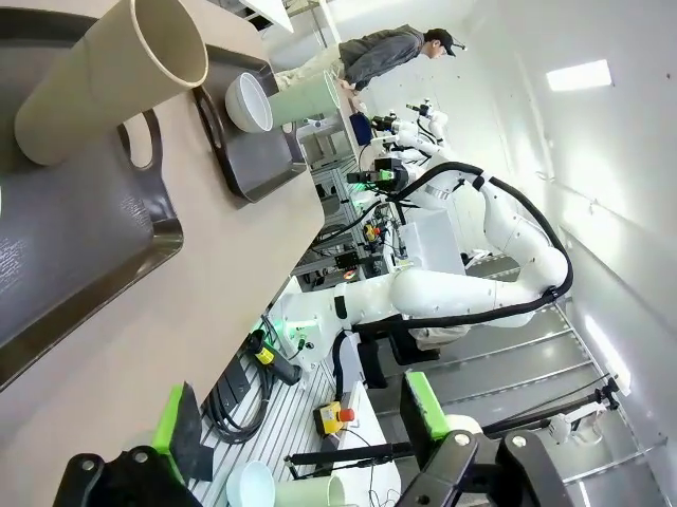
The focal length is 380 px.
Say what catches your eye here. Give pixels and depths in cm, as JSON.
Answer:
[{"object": "ceiling light panel", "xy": [579, 74], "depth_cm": 249.5}]

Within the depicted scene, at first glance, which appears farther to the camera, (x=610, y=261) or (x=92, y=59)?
(x=610, y=261)

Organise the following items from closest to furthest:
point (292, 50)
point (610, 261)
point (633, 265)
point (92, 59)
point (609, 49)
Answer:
point (92, 59), point (609, 49), point (633, 265), point (610, 261), point (292, 50)

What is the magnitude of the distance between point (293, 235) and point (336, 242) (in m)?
1.87

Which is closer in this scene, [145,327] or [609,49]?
[145,327]

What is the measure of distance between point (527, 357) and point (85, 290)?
465.3cm

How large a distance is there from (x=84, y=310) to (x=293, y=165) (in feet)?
2.31

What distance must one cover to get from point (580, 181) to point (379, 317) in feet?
11.39

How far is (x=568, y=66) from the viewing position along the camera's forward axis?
8.680 ft

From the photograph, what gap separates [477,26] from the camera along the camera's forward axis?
414.8 cm

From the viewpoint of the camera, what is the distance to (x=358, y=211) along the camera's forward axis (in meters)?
2.40

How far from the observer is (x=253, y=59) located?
0.76 metres

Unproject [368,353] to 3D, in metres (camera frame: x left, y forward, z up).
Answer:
(-0.260, 2.574, -0.632)

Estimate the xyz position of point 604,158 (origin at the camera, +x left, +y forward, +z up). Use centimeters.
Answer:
(-236.7, 264.4, 88.5)

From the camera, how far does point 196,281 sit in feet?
1.49

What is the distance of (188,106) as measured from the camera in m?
0.52

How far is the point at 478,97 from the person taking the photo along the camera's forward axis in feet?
16.17

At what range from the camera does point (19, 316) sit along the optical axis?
0.700 ft
